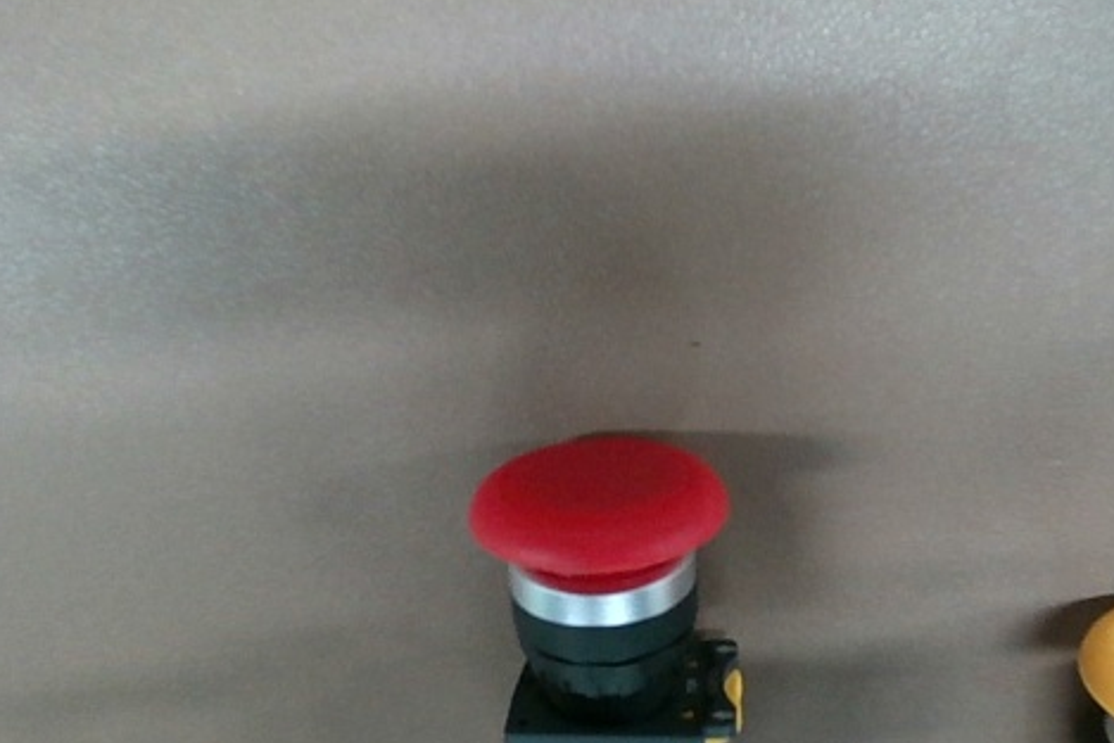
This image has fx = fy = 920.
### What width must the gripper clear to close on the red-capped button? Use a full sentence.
The red-capped button is approximately 38 mm in width.

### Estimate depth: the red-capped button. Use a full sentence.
The scene depth at the red-capped button is 133 mm.

